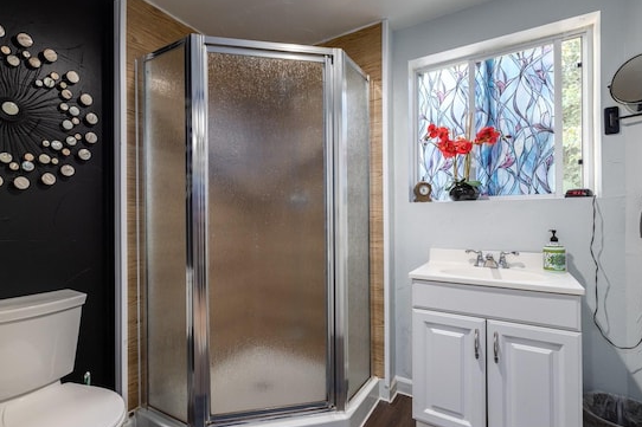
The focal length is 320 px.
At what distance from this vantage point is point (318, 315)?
1728 millimetres

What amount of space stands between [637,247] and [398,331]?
1.28 meters

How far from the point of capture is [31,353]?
128cm

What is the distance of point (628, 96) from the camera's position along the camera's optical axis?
159 centimetres

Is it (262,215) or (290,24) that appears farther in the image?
(290,24)

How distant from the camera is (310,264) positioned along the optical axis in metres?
1.73

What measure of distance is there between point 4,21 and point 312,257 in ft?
5.69

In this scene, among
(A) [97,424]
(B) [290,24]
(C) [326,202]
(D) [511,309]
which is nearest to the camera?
(A) [97,424]

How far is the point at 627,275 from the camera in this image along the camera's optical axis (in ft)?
5.32

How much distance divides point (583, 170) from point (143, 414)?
8.78 feet

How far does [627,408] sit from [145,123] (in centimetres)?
276

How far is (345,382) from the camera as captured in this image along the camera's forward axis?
1690 millimetres

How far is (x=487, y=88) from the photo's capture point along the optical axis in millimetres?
2136

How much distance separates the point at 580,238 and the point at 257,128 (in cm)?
174

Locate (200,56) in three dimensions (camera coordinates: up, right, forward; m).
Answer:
(0.76, -0.59, 1.58)

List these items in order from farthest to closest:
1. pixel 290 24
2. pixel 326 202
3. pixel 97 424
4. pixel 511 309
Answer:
pixel 290 24 → pixel 326 202 → pixel 511 309 → pixel 97 424

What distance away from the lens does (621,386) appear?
63.2 inches

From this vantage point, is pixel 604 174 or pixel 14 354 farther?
pixel 604 174

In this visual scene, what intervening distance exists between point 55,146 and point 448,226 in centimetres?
217

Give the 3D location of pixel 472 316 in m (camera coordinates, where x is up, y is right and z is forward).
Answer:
(-0.48, 0.70, 1.54)

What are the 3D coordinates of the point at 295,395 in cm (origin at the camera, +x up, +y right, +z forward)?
(-95, -14, 164)

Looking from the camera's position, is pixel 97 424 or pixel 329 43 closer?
pixel 97 424

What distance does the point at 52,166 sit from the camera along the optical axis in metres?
1.49
